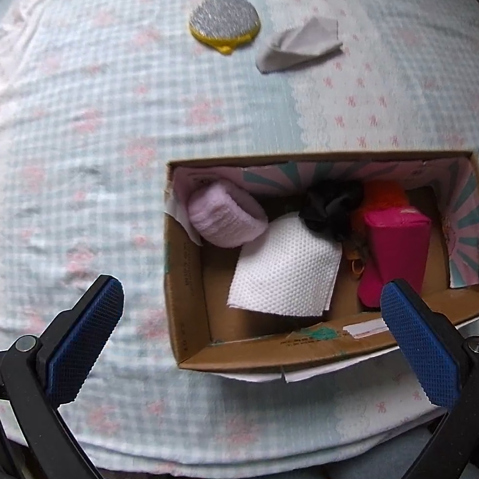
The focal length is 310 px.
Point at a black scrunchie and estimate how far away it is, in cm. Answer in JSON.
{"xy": [329, 205], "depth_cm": 27.3}
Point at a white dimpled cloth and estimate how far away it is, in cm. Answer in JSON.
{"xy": [284, 272], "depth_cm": 27.0}
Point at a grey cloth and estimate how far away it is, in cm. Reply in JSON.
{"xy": [312, 41], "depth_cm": 40.4}
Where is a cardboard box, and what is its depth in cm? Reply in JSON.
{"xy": [213, 338], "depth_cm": 28.6}
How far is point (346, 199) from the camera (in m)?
0.275
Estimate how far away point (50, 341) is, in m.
0.067
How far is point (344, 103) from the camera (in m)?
0.380
